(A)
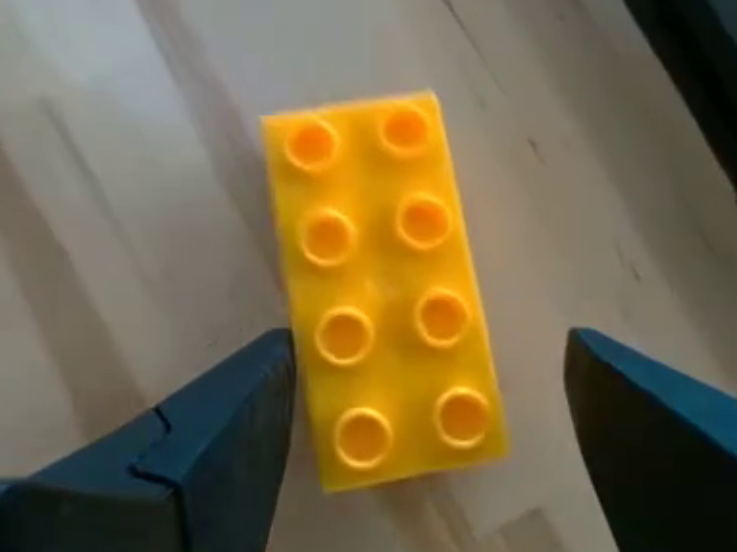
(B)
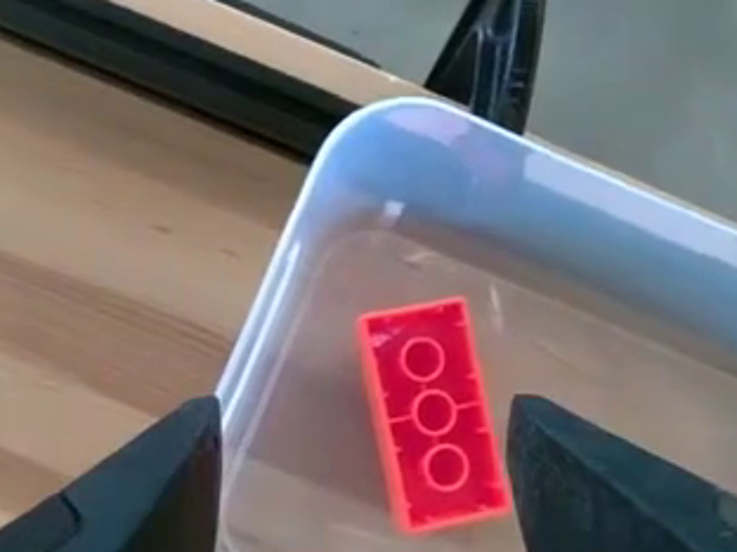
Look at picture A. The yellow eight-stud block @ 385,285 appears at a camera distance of 4.0 in.
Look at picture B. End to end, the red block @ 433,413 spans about 2.6 in.
